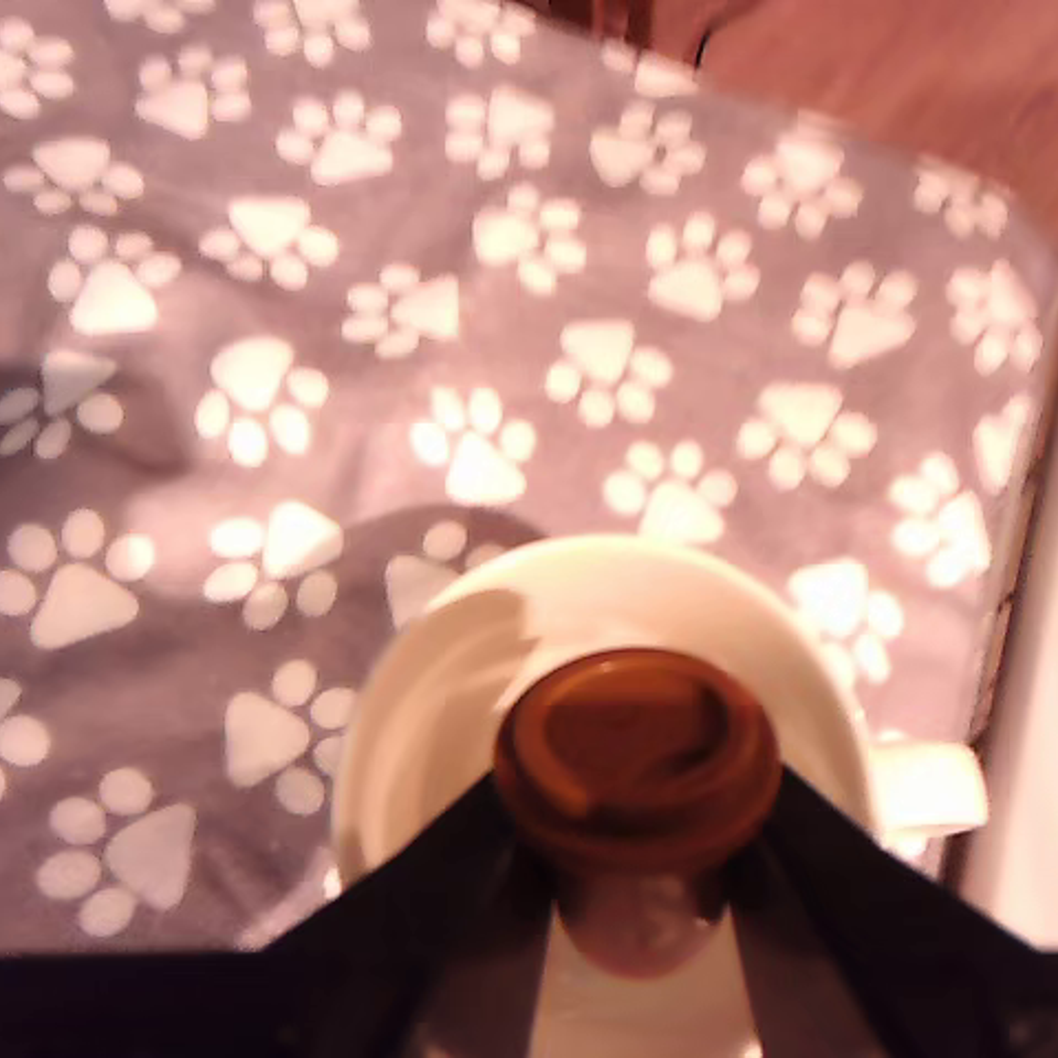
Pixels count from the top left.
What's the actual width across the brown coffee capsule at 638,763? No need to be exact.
1 in or so.
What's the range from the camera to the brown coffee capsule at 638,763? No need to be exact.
I'd say 4 in.
